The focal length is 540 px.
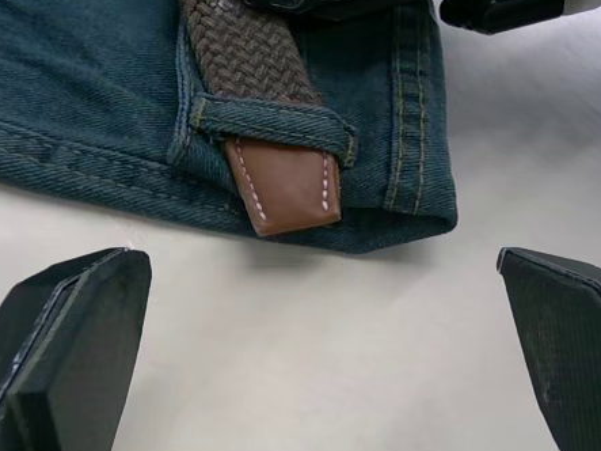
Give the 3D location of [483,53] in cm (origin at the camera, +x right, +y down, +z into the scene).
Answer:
(7.8, -7.3, 22.7)

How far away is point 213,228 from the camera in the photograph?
150 millimetres

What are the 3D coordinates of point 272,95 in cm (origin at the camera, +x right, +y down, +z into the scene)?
(-0.7, -3.4, 14.0)

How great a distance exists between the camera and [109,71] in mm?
152

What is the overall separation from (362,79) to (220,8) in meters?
0.047

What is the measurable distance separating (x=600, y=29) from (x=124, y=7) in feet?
0.722

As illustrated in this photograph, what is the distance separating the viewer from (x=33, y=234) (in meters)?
0.141

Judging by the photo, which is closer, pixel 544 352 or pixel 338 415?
pixel 544 352

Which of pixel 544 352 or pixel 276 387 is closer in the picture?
pixel 544 352

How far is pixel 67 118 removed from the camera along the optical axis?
0.468ft

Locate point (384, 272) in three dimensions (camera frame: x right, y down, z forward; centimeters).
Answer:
(2.6, 1.5, 16.6)

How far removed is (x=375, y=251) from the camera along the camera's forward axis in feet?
0.553

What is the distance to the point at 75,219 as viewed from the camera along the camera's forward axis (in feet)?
0.478

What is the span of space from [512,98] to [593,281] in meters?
0.163

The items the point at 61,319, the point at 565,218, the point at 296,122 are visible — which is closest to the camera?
the point at 61,319

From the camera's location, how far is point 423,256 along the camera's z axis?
6.76 inches

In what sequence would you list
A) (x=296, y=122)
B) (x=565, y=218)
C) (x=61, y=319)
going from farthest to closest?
(x=565, y=218), (x=296, y=122), (x=61, y=319)

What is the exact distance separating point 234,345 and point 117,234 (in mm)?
45

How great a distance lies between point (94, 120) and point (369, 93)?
0.080 meters

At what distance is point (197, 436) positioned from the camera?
0.430 ft

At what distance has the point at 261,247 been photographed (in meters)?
0.160

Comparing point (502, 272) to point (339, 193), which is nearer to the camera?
point (502, 272)

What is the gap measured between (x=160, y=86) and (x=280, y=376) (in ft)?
0.289
